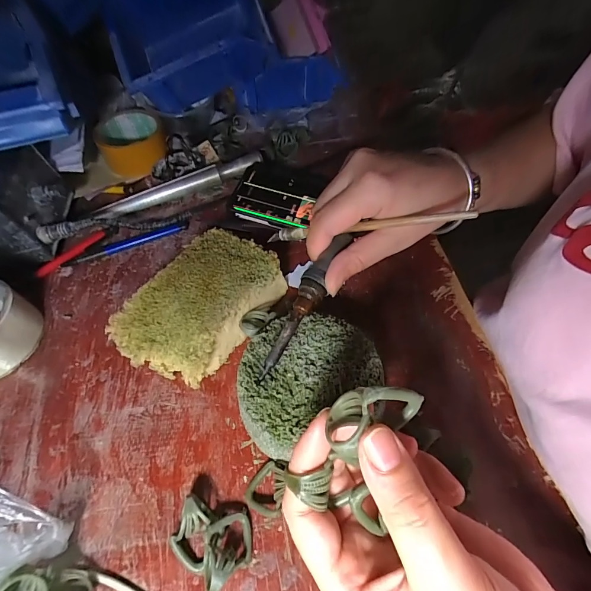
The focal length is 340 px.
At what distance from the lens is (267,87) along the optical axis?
502mm

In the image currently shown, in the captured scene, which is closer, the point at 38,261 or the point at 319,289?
the point at 319,289

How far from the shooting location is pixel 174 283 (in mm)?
291

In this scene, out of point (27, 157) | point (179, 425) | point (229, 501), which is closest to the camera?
point (229, 501)

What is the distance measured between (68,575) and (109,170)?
0.435 meters

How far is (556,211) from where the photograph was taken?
24.3 cm

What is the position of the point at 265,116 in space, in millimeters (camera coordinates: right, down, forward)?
(-45, -270, 509)

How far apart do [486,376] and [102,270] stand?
382mm

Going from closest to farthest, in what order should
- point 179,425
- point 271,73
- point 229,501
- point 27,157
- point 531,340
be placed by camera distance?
point 531,340 < point 229,501 < point 179,425 < point 27,157 < point 271,73

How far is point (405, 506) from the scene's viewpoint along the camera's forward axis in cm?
11.8

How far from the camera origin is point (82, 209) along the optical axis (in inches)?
16.74

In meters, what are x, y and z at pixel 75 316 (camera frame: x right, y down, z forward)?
(-0.215, 0.021, 0.330)

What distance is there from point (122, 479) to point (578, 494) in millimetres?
281

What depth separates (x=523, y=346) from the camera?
0.211 m

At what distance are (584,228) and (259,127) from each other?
0.414m

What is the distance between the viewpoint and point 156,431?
26.2 centimetres

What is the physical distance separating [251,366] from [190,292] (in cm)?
8.8

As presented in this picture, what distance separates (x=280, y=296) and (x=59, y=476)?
0.726 ft

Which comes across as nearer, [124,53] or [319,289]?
[319,289]

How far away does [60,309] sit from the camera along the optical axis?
33.5cm

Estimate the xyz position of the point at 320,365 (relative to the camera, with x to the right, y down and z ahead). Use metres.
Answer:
(0.018, 0.049, 0.237)

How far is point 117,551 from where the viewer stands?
0.220m

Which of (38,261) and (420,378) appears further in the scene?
(38,261)
